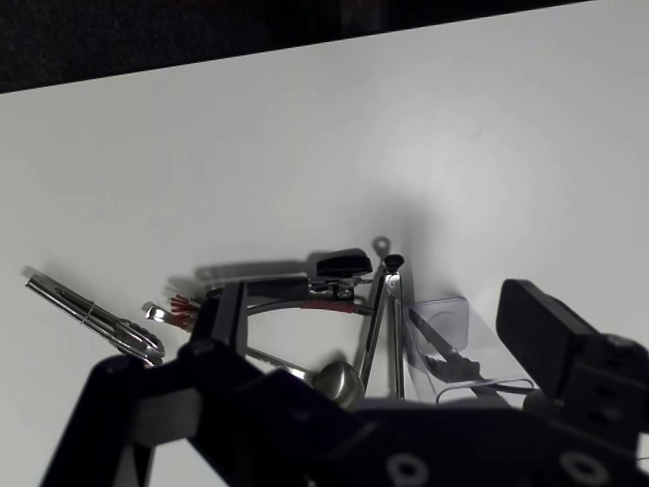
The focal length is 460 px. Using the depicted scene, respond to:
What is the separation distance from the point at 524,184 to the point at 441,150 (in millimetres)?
119

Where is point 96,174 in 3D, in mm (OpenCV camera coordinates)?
(-266, -80, 518)

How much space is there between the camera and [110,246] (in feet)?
1.84

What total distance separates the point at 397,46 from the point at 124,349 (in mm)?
502

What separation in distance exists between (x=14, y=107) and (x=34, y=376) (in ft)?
1.27

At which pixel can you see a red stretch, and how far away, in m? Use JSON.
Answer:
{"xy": [327, 306], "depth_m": 0.619}

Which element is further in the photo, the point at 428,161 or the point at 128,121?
the point at 428,161

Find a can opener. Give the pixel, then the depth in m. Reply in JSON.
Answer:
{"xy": [344, 284], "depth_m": 0.592}

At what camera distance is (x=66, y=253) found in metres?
0.56

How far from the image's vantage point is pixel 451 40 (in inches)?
19.98

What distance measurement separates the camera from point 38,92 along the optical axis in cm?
47.0

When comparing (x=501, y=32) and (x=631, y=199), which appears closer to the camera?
(x=501, y=32)

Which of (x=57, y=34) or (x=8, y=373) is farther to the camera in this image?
(x=57, y=34)

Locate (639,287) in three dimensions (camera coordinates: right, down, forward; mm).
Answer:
(437, 61, 690)

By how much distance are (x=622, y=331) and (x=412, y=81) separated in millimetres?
504

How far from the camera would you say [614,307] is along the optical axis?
2.297 feet

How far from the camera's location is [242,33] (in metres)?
1.20

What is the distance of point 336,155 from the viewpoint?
543mm

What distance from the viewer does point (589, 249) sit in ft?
2.13
